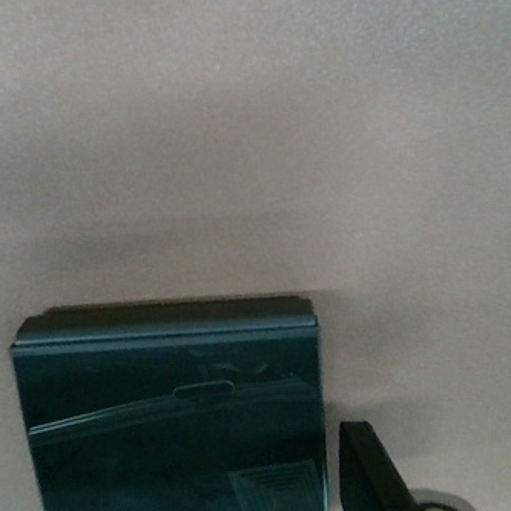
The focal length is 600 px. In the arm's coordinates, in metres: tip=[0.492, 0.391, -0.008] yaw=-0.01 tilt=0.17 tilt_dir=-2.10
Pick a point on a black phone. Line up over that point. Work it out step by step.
Black phone: at (172, 448)
Spot straight below the gripper: (165, 434)
Gap right in the picture ≈ 0.006 m
Gap up in the picture ≈ 0.015 m (measured in the arm's xy plane; from this camera angle, the point appears below the landing spot)
Picture right, in the arm's axes = (cos(yaw), sin(yaw)) = (cos(-0.01), sin(-0.01)) = (1.000, -0.010)
Picture up, in the arm's axes = (-sin(yaw), cos(yaw)) = (0.010, 1.000)
Move = gap right × picture right + gap up × picture up = 0.006 × (1.000, -0.010) + 0.015 × (0.010, 1.000) = (0.006, 0.015) m
New position = tip + move = (0.492, 0.391) + (0.006, 0.015) = (0.498, 0.406) m
Distance to move = √(0.006² + 0.015²) = 0.016 m
Lined up to begin with (within 0.02 m)? 0.016 < 0.02, so yes
